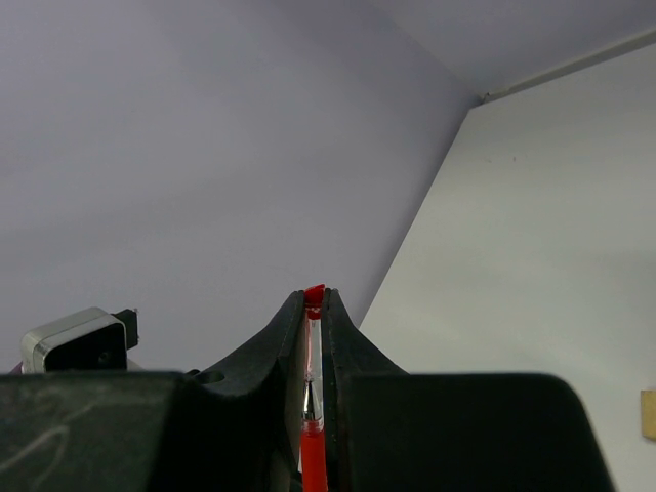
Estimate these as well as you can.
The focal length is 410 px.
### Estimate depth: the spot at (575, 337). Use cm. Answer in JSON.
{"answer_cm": 36.3}

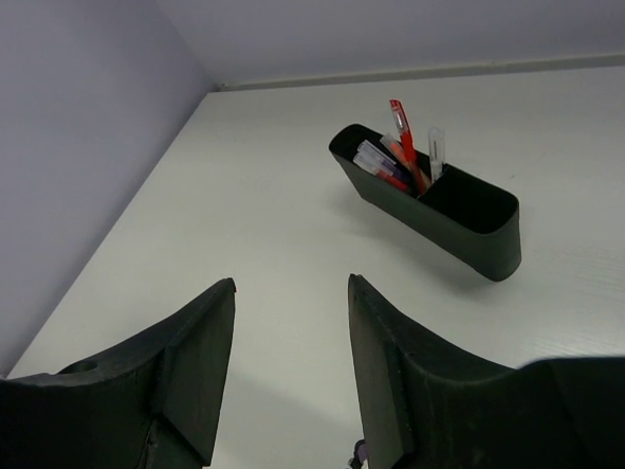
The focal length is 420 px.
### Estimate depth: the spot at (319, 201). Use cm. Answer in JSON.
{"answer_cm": 61.0}

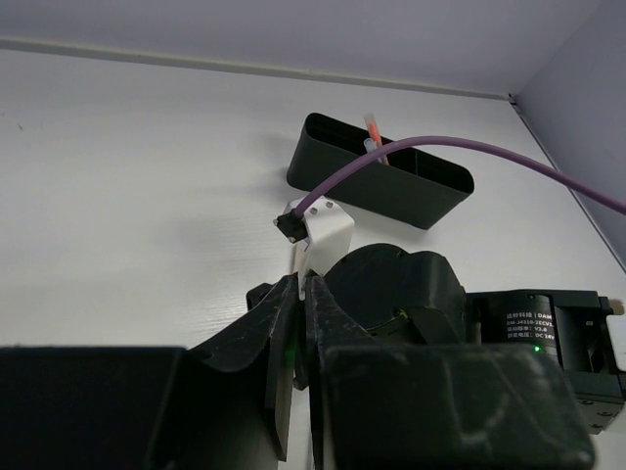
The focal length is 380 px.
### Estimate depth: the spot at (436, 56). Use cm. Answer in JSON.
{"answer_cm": 74.6}

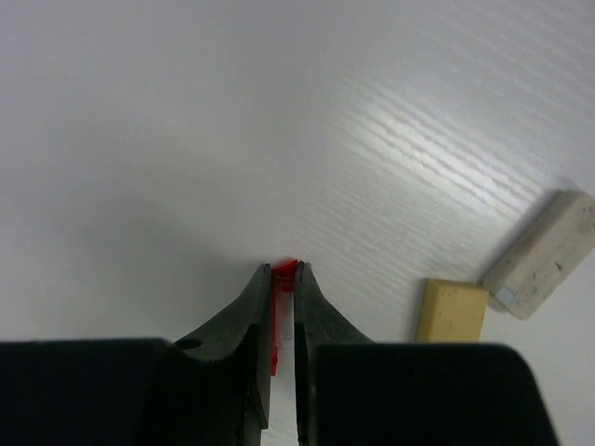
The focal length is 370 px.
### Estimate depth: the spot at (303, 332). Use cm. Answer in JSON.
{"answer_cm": 8.3}

